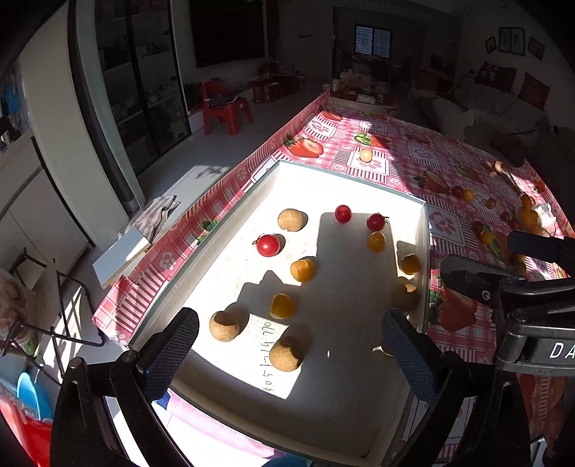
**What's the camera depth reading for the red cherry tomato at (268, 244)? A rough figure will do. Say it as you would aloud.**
two hundred twelve millimetres

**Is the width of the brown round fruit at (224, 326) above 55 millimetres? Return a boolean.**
false

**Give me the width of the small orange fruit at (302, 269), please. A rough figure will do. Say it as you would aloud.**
twenty-two millimetres

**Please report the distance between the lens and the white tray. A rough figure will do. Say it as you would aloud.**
one hundred thirty-one millimetres

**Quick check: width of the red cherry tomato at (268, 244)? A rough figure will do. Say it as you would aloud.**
twenty-three millimetres

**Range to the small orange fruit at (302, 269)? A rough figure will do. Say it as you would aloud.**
one hundred ninety-five millimetres

